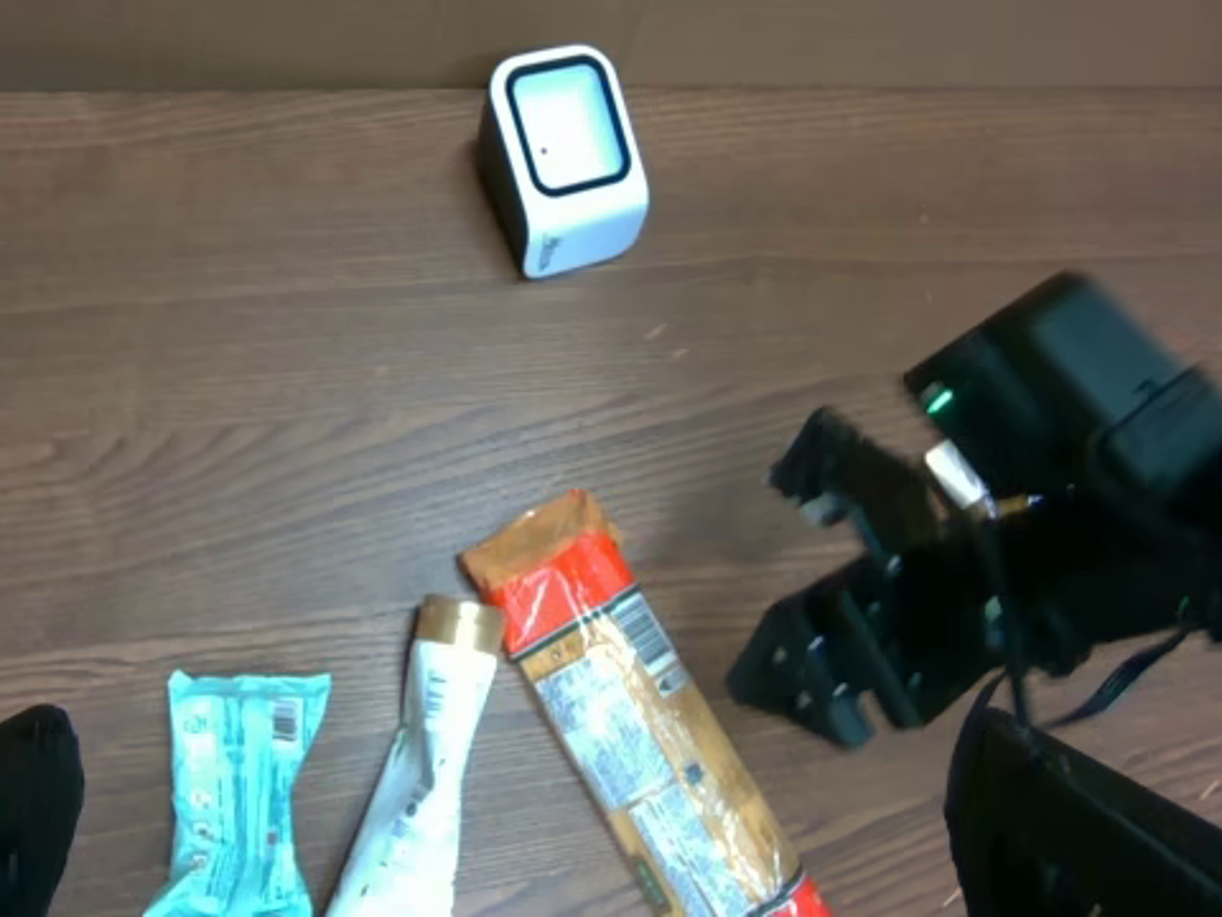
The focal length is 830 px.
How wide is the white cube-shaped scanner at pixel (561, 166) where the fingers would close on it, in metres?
0.104 metres.

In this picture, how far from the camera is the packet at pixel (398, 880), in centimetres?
42.7 centimetres.

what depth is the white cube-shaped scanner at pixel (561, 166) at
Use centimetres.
52.9 centimetres.

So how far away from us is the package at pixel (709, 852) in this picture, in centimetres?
45.5 centimetres.

